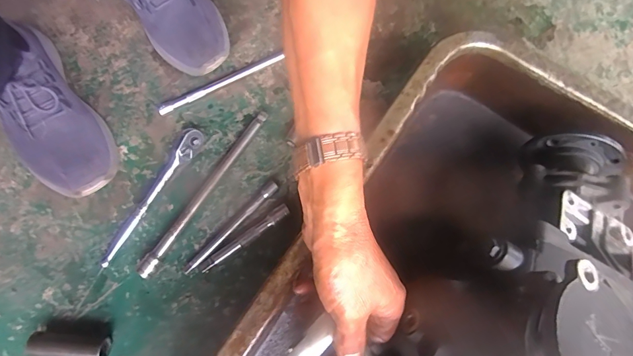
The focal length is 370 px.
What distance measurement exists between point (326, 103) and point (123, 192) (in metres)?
0.338

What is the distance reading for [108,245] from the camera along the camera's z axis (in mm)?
447

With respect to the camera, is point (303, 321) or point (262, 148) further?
point (262, 148)

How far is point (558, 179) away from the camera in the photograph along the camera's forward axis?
0.389 metres

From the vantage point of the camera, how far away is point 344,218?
0.831 feet

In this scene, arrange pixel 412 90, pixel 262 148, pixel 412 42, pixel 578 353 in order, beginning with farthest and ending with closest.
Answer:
pixel 412 42
pixel 262 148
pixel 412 90
pixel 578 353

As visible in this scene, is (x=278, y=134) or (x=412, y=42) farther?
(x=412, y=42)

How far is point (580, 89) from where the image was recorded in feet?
1.393

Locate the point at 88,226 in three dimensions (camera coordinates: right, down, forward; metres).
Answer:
(-0.285, 0.060, 0.454)

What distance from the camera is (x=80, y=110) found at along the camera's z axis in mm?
448

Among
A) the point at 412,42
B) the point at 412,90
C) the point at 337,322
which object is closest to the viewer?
the point at 337,322

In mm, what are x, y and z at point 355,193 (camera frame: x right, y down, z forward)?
(26, 11, 258)

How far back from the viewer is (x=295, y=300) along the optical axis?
17.29 inches

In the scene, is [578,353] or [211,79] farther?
[211,79]

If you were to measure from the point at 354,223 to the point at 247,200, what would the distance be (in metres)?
0.252

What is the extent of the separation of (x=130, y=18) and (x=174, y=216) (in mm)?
302

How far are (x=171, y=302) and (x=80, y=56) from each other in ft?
1.200

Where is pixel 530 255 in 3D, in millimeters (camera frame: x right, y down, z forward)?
(169, 61, 305)

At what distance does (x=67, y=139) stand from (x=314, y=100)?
1.110 feet

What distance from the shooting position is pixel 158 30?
0.481m

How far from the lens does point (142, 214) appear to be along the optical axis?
448mm

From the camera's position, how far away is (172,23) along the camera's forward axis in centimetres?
48.4

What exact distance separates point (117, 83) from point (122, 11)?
4.50 inches
